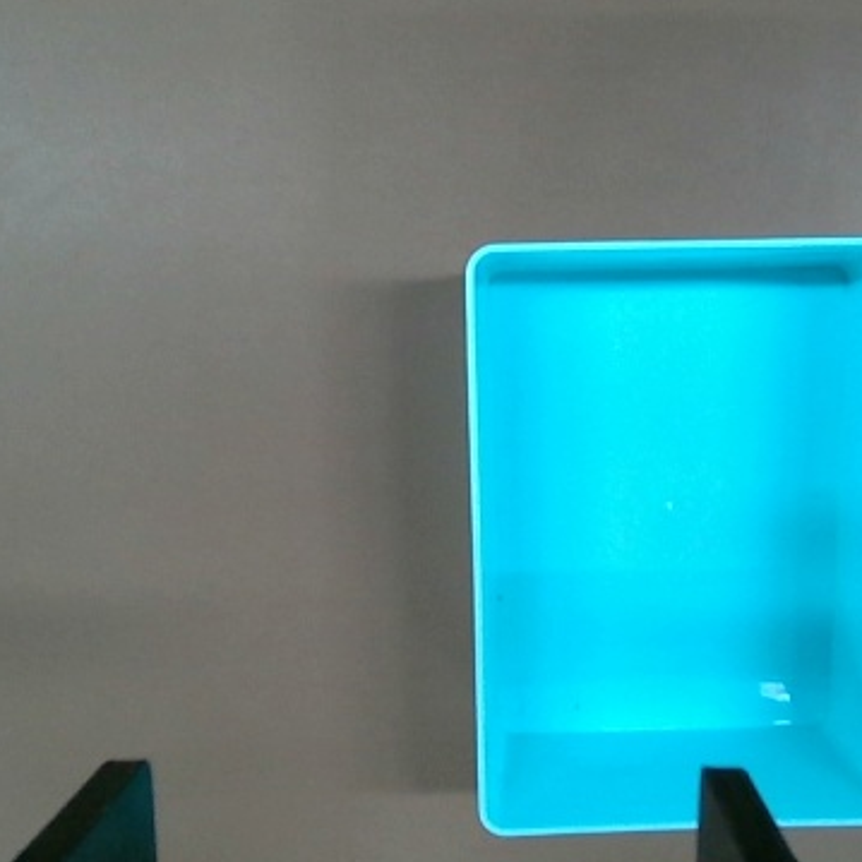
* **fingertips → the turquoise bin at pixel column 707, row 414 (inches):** 16.6
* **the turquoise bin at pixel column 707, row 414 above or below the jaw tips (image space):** above
